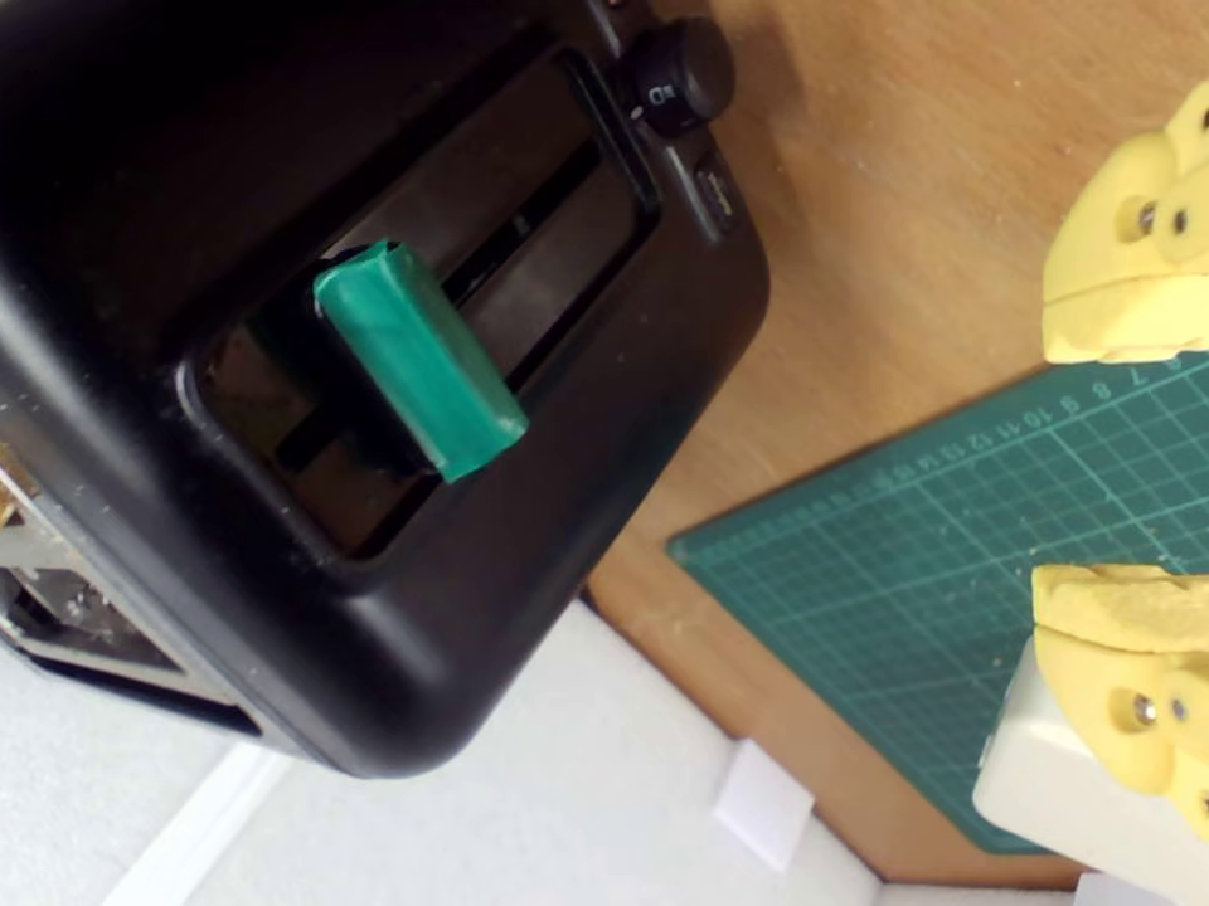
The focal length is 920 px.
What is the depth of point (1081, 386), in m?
0.39
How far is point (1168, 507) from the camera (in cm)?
40.6
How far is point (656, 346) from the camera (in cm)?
33.3
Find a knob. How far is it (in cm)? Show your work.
Location: (681, 61)
Edge pixels: (628, 101), (730, 51)
Span in the image = sqrt((730 - 628)^2 + (101 - 51)^2) = 114 px
Physical span: about 3.9 cm
Depth = focal length * physical span / span in the image = 920 * 3.9 / 114 = 31.5 cm
